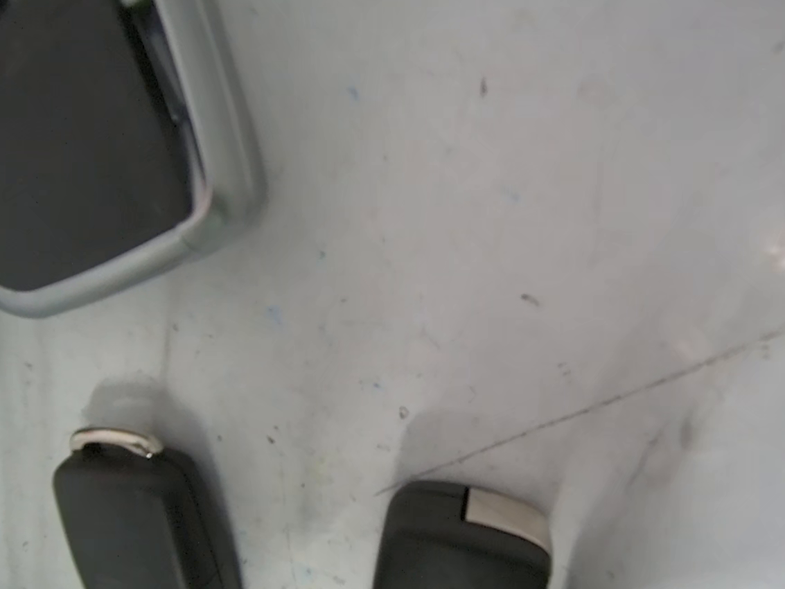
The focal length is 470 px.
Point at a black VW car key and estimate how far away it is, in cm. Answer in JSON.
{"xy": [146, 531], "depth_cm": 10.1}
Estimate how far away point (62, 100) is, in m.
0.071
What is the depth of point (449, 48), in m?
0.069
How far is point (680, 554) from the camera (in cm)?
9.1
